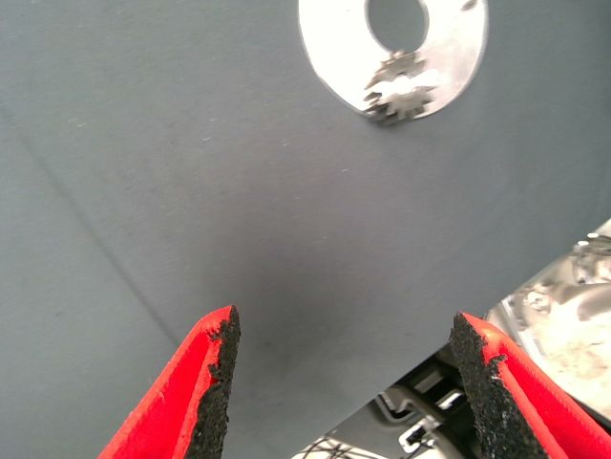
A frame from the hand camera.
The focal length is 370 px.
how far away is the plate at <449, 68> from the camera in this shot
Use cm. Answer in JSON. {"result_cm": 26.2}
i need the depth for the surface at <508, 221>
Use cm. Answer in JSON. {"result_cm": 30.1}
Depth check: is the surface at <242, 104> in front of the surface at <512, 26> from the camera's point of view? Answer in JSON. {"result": true}
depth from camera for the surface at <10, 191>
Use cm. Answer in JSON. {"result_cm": 20.8}
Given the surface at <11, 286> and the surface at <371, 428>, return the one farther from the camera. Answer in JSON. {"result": "surface at <371, 428>"}
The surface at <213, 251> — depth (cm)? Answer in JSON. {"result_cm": 24.0}
